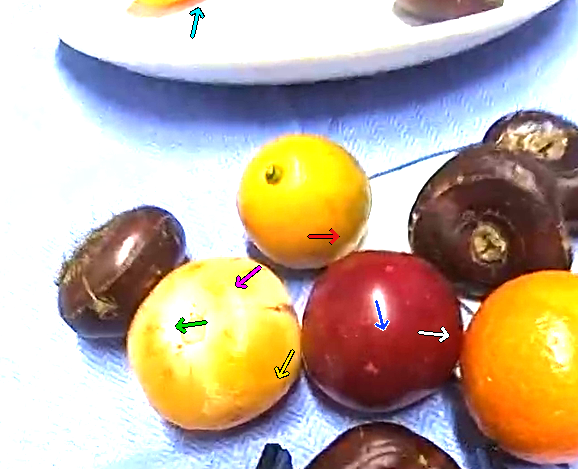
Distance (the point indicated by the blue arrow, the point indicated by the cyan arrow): 18.3 centimetres
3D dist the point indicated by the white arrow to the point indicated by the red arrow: 4.1 centimetres
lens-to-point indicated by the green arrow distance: 12.2 centimetres
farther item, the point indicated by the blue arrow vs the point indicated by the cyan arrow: the point indicated by the cyan arrow
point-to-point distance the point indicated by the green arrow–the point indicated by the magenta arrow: 1.7 centimetres
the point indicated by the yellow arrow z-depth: 12.2 centimetres
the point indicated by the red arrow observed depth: 14.3 centimetres
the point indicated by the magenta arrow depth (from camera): 12.5 centimetres
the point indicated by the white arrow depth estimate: 11.6 centimetres
